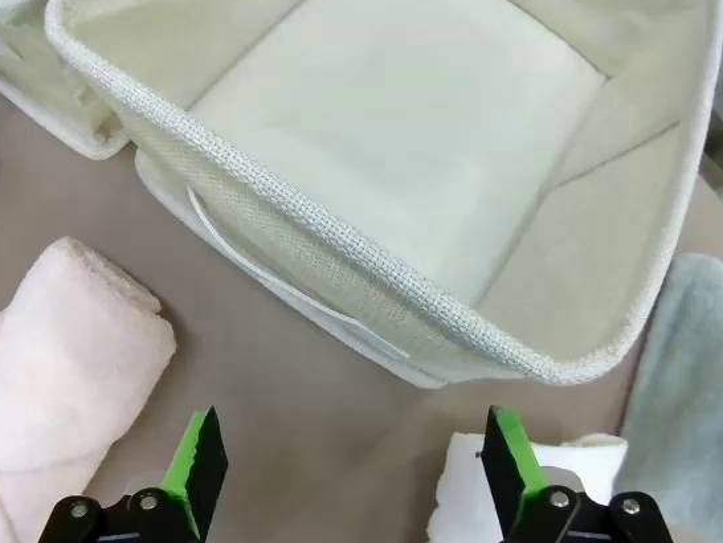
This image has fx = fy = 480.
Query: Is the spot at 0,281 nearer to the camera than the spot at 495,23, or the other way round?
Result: spot at 0,281
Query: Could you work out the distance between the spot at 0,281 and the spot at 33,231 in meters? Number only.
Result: 0.036
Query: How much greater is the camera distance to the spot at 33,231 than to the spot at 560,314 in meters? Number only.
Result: 0.071
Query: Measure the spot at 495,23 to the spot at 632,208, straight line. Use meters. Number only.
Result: 0.213
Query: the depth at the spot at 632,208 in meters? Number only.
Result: 0.163
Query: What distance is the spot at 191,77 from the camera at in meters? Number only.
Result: 0.232
